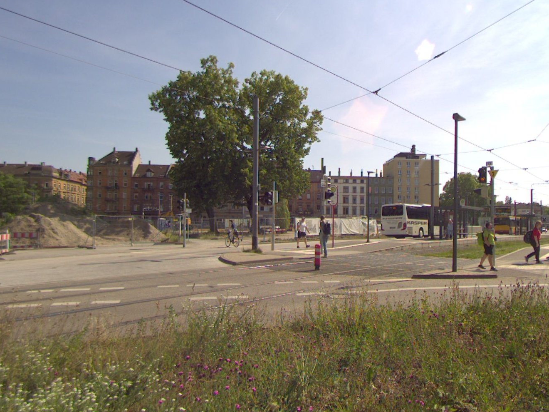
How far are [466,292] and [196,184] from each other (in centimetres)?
4405

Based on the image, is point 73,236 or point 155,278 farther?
point 73,236

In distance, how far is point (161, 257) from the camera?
1706 cm

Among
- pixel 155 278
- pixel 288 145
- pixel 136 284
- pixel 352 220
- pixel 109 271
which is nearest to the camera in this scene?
pixel 136 284

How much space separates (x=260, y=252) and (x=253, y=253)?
52 centimetres

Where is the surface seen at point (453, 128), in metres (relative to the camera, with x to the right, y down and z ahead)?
(5.49, -2.29, 12.27)

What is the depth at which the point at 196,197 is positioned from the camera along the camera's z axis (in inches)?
1959

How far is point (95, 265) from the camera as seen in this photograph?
13970 mm

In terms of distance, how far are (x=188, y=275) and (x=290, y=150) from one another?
39841 mm

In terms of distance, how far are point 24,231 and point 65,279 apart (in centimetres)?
1862

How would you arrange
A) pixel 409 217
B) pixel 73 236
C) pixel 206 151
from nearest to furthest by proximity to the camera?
1. pixel 73 236
2. pixel 409 217
3. pixel 206 151

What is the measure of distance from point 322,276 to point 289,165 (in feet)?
147

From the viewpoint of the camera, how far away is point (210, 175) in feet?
158

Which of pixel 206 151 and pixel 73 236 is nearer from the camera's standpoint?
pixel 73 236

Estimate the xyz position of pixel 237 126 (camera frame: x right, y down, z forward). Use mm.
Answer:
(-4281, -9081, 49080)

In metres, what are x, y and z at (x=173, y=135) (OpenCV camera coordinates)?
(-12.46, -8.34, 51.78)

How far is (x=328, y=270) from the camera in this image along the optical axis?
12.3m

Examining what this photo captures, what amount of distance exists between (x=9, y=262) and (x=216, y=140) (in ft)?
103

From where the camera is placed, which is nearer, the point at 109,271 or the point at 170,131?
the point at 109,271

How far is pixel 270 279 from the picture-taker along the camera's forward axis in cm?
1065

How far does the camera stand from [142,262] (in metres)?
15.0

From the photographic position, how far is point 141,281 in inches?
404

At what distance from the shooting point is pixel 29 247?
23307mm
